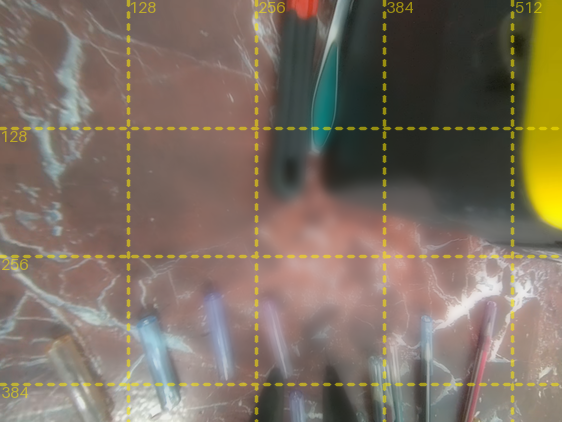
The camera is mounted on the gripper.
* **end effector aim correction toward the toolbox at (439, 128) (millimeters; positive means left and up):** (-45, +74)
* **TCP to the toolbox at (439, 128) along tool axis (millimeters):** 31
